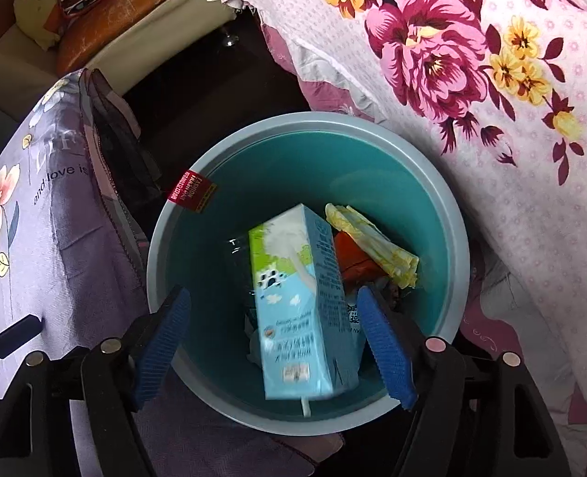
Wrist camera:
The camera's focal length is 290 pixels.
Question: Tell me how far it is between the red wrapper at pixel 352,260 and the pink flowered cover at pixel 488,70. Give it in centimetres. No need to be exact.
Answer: Approximately 19 centimeters

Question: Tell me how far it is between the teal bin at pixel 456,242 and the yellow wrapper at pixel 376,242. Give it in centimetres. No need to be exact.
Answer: Approximately 10 centimeters

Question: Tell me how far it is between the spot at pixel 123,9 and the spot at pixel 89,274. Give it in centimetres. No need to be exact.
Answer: Approximately 91 centimeters

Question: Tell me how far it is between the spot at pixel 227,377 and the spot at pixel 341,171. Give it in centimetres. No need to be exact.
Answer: Approximately 20 centimeters

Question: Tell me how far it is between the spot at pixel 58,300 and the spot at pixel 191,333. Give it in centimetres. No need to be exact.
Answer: Approximately 11 centimeters

